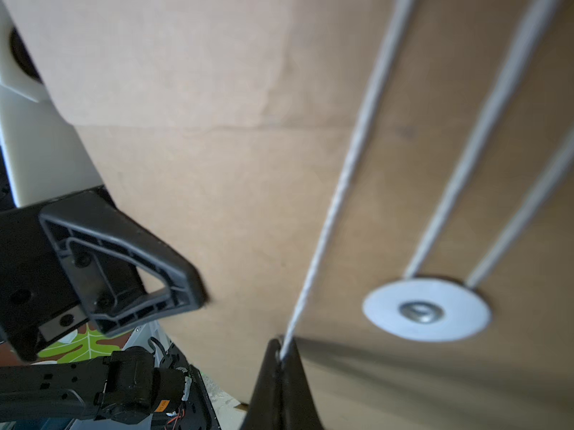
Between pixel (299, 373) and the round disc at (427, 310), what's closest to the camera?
round disc at (427, 310)

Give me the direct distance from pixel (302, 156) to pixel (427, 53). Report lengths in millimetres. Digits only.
22

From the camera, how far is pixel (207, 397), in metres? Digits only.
0.416

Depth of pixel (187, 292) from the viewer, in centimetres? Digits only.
8.2

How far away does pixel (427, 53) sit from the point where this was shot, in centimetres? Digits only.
3.2

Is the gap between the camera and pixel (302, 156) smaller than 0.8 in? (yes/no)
no

